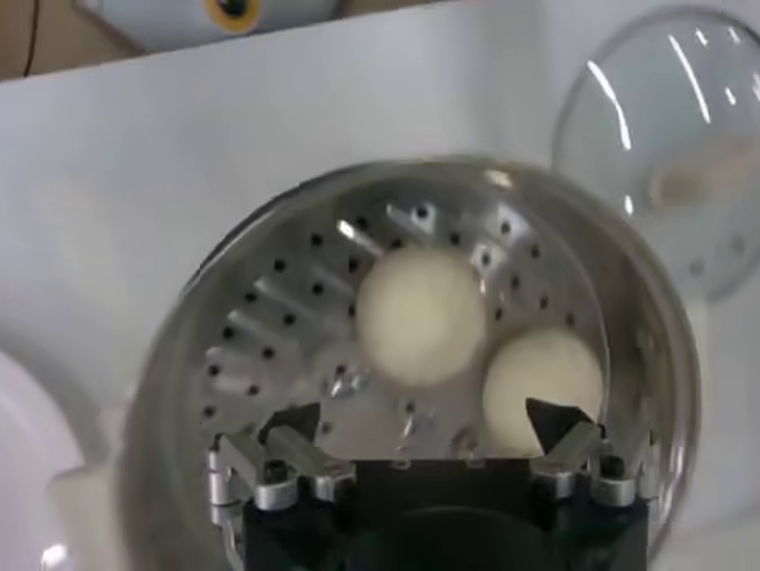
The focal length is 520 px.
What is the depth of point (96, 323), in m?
0.399
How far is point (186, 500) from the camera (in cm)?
28.7
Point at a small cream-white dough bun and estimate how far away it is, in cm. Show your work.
Location: (421, 300)
Edges: (417, 247), (425, 386)
Apparent span = sqrt((425 - 417)^2 + (386 - 247)^2) = 139 px
Real span ≈ 7.8 cm
Depth = focal length * real span / apparent span = 520 * 7.8 / 139 = 29.2 cm
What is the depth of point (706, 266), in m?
0.534
